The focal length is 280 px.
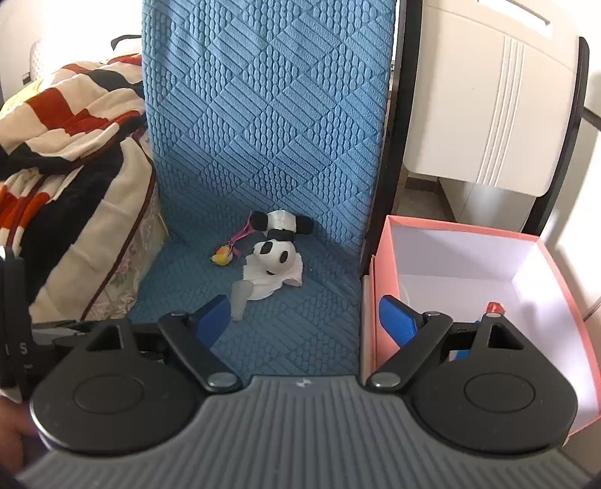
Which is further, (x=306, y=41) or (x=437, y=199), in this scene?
(x=437, y=199)

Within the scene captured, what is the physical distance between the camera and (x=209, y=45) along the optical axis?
30.0 cm

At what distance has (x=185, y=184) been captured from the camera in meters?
0.434

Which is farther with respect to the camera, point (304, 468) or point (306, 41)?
point (306, 41)

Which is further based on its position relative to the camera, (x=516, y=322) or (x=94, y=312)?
(x=516, y=322)

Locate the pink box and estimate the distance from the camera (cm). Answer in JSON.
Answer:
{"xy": [469, 233], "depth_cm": 38.5}

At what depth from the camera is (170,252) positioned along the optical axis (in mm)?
473

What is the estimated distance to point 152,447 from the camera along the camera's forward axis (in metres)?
0.033

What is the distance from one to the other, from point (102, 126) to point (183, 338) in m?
0.548

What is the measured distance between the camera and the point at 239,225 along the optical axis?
1.568 ft

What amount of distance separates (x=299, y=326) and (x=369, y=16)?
417 millimetres

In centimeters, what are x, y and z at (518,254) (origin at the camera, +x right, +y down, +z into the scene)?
(38.6, 4.3, 39.3)

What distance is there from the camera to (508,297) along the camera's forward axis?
41.0cm

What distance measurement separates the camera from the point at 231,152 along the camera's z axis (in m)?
0.389

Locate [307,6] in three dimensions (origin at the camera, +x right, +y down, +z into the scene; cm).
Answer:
(0.4, -27.3, 25.9)

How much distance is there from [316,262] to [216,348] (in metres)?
0.211

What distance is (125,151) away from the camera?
39.3 cm

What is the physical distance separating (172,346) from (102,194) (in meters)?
0.388
